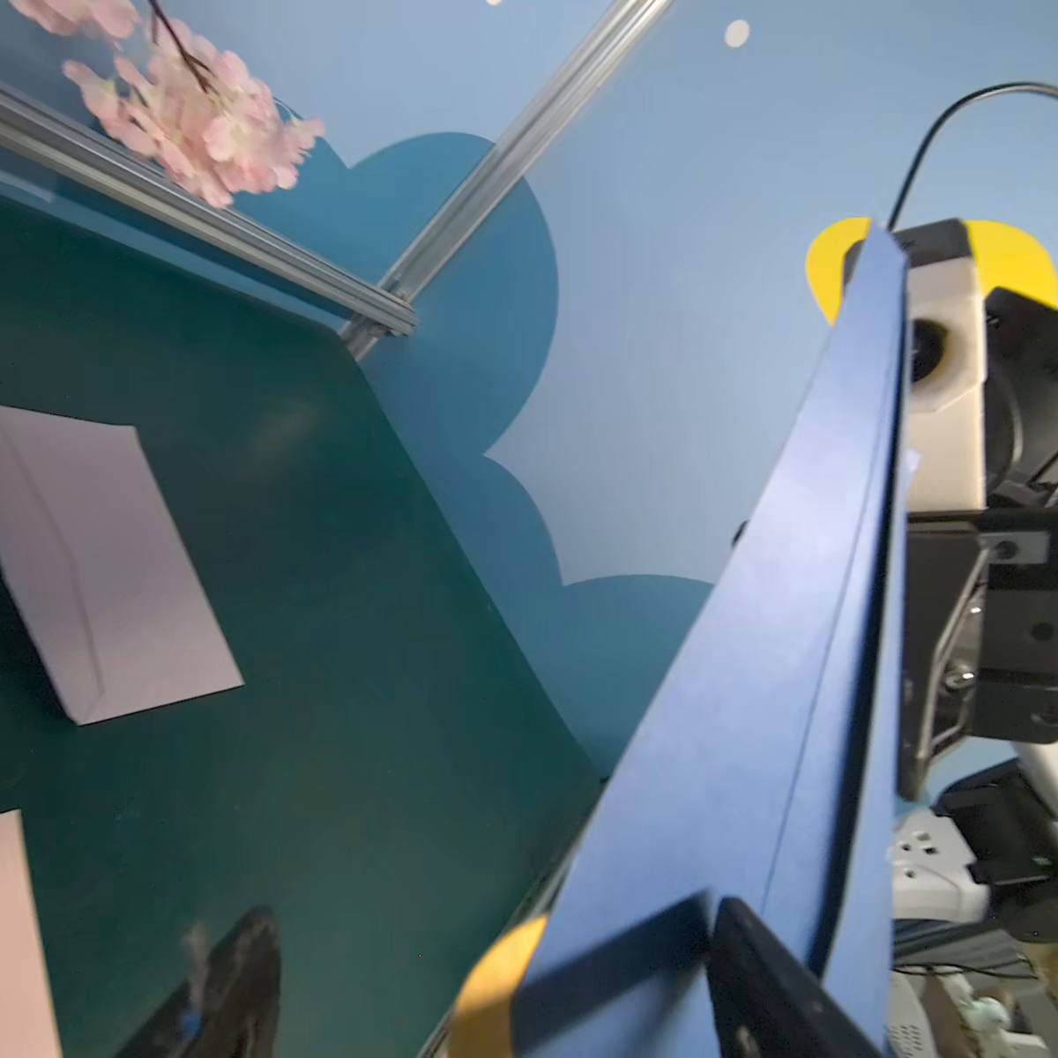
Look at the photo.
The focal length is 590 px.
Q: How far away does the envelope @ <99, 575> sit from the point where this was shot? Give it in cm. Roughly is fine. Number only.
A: 38
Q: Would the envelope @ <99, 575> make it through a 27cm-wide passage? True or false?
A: true
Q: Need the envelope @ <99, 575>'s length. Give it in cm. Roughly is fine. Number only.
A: 21
